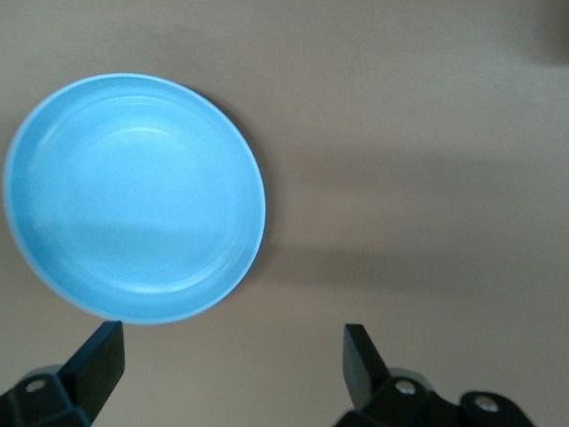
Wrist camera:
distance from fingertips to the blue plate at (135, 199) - 177mm.
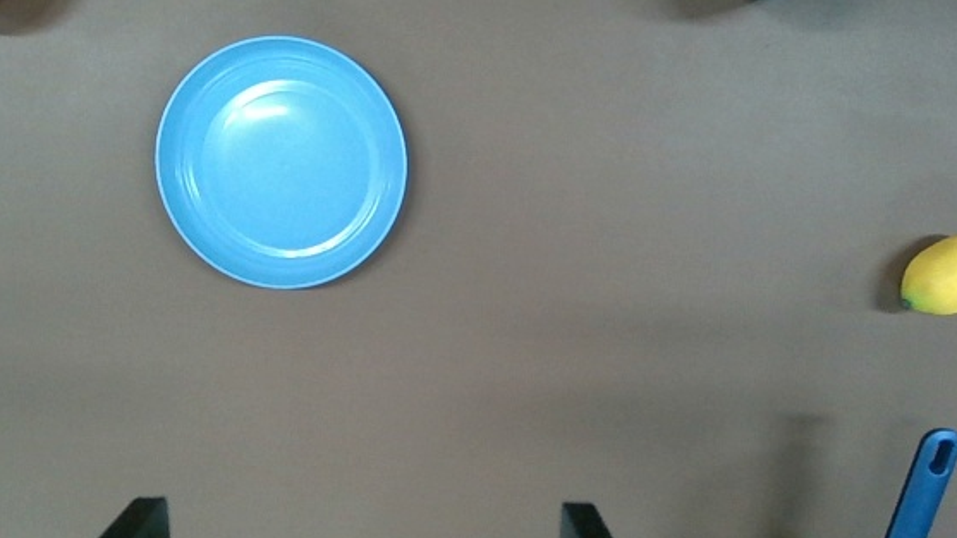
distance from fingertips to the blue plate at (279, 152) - 423mm.
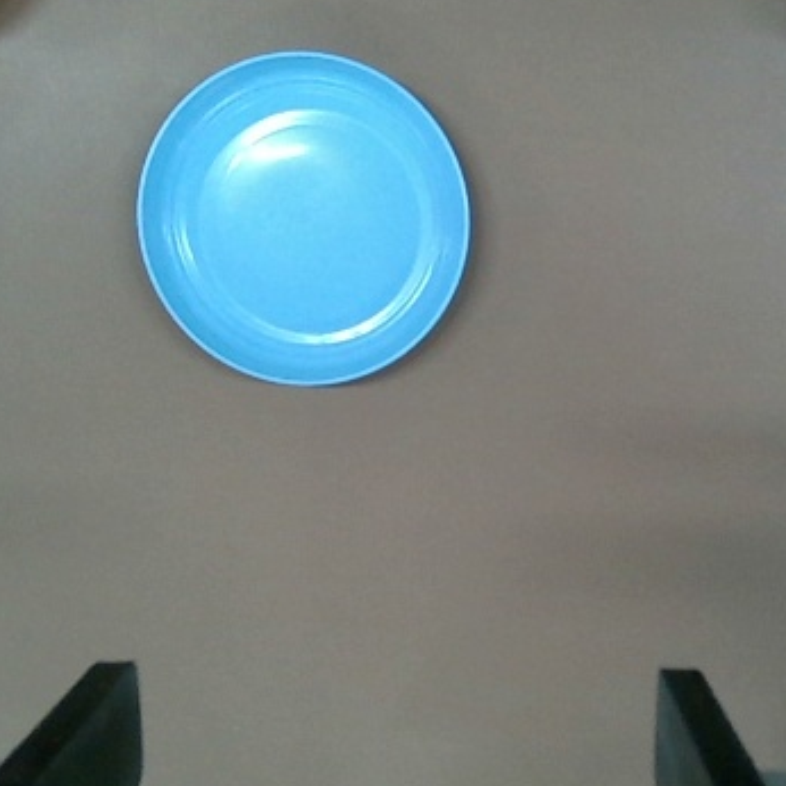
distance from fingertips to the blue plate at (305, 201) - 422mm.
